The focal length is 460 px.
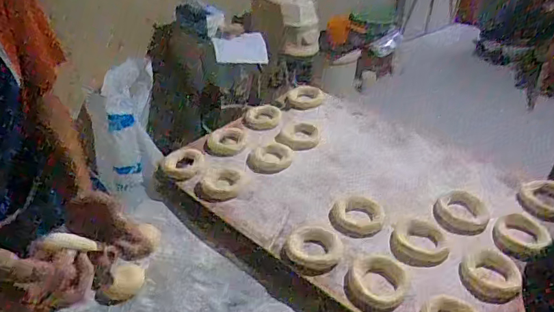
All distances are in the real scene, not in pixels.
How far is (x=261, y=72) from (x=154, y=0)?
0.327 m

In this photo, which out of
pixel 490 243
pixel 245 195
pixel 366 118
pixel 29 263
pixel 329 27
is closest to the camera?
pixel 29 263

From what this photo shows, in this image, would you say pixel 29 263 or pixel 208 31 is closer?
pixel 29 263

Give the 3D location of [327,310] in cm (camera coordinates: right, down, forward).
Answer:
(6.5, 19.5, 57.7)

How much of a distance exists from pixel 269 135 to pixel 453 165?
1.108 ft

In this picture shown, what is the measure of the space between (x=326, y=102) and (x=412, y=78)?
0.660 feet

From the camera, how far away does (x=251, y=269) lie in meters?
0.639

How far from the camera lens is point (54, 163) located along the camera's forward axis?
0.593 meters

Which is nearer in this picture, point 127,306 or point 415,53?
point 127,306

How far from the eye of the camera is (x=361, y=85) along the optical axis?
991 millimetres

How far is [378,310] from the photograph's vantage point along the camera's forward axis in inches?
22.52

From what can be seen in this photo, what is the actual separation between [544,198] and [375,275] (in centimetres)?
33.3

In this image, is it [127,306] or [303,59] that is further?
[303,59]

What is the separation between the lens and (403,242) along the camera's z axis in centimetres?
66.9

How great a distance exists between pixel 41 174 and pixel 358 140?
0.537 metres

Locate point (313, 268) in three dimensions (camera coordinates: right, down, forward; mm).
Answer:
(50, 153, 618)

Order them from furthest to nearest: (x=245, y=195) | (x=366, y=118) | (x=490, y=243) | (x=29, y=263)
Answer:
(x=366, y=118), (x=245, y=195), (x=490, y=243), (x=29, y=263)

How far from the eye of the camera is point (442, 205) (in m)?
0.728

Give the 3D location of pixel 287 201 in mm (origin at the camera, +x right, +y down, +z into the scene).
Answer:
(17, 73, 735)

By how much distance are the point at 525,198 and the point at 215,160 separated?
0.516m

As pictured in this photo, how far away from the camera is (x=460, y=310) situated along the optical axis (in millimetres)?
568

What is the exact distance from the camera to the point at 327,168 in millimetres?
806

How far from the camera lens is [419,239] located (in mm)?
673
